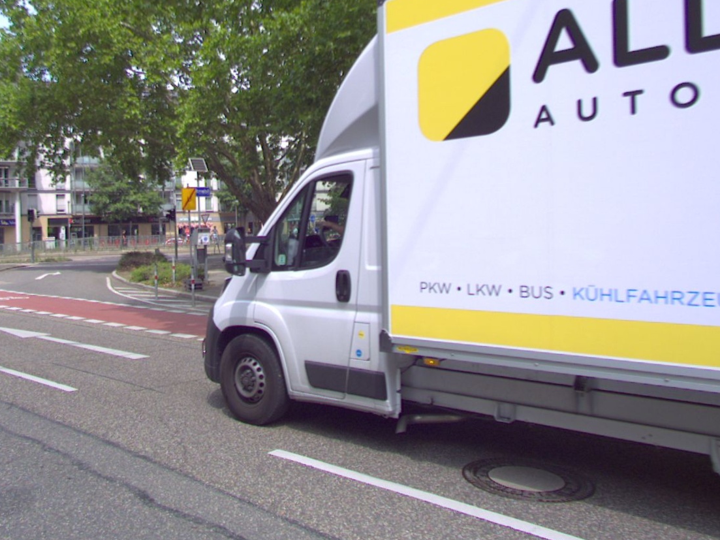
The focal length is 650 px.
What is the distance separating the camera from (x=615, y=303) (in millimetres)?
3425

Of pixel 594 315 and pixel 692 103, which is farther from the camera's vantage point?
pixel 594 315

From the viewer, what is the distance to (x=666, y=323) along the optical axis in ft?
10.8

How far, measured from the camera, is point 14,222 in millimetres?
66490

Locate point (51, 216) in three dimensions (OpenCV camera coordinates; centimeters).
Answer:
(-3597, -605, 7181)

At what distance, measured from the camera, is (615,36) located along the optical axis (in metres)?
3.37

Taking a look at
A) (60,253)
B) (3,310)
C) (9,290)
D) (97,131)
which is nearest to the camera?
(3,310)

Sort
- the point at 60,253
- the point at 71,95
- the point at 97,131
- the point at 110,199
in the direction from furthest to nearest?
1. the point at 110,199
2. the point at 60,253
3. the point at 97,131
4. the point at 71,95

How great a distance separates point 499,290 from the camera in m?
4.06

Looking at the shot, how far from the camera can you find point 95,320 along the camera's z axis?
39.5ft

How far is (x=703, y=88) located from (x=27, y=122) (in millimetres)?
29448

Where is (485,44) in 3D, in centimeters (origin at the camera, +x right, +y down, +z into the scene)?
(70, -126, 376)

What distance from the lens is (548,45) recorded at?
139 inches

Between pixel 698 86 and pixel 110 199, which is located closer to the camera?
pixel 698 86

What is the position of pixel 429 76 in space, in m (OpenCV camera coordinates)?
(0.43, -1.21, 4.19)

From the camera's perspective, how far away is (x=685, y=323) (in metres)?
3.25

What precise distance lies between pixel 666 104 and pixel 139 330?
9250 mm

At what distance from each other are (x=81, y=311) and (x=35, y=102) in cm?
1872

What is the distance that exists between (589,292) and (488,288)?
2.08 feet

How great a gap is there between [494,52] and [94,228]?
77.6 m

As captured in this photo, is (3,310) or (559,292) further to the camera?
(3,310)

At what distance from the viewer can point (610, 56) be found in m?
3.38

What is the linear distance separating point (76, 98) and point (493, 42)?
102 ft
